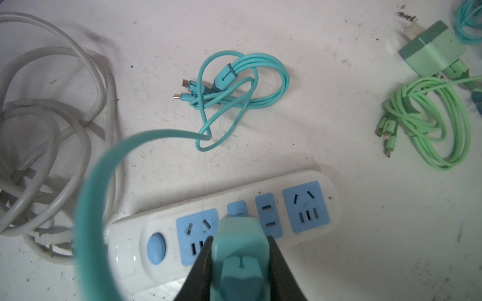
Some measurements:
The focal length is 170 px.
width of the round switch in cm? ~1.4 cm
